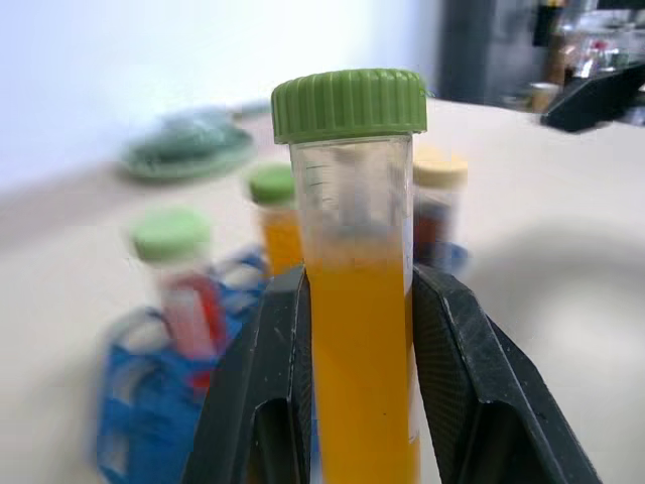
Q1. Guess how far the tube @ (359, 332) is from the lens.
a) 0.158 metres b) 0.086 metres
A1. b

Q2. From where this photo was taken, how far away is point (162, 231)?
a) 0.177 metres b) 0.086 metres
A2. a

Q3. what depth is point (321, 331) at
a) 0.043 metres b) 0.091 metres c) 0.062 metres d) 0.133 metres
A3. b

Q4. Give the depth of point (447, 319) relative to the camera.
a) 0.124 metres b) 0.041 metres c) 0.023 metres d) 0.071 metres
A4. d

